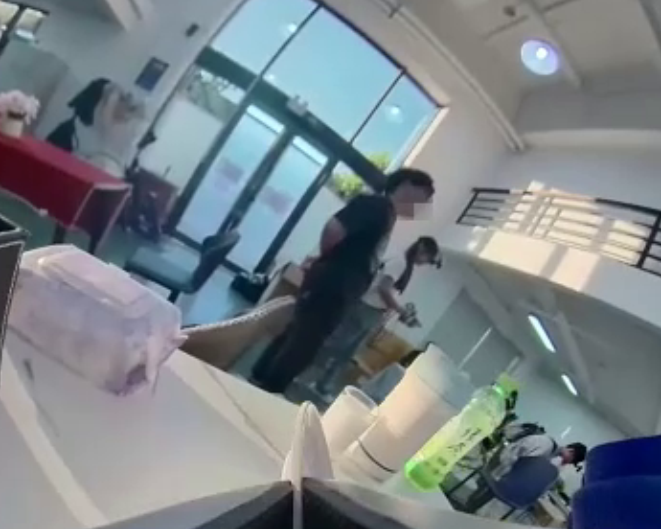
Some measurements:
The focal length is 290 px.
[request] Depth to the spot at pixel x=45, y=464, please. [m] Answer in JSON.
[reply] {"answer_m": 0.1}
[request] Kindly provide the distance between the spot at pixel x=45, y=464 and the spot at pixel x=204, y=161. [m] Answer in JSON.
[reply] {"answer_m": 4.5}
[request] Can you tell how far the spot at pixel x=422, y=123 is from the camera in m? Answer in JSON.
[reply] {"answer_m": 4.8}
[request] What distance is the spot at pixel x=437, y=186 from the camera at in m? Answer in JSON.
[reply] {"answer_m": 4.9}
